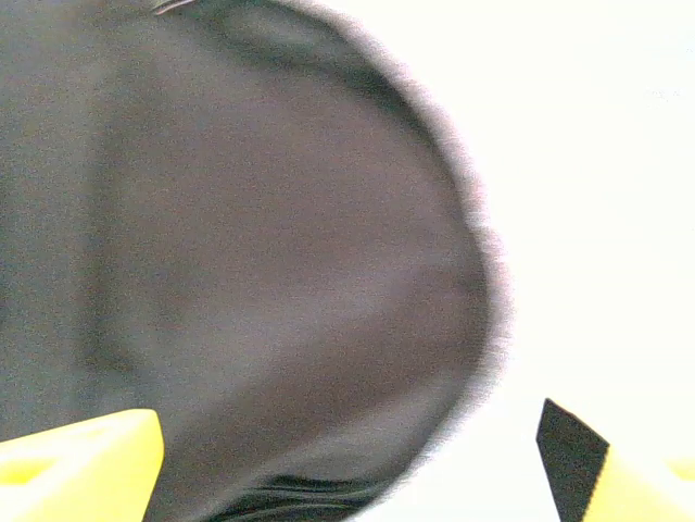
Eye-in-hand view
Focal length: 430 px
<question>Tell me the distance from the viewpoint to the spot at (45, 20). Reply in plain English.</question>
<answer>Approximately 8.4 inches.</answer>
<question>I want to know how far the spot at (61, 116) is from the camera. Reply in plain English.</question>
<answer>Somewhere near 8.0 inches.</answer>
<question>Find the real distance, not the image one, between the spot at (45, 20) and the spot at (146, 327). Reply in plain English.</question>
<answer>I'd say 6.5 inches.</answer>
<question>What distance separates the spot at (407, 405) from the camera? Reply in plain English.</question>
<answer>It's roughly 7.7 inches from the lens.</answer>
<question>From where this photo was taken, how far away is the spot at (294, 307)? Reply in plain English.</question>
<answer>It's roughly 8.0 inches from the lens.</answer>
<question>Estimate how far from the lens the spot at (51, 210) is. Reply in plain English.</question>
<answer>7.9 inches from the camera.</answer>
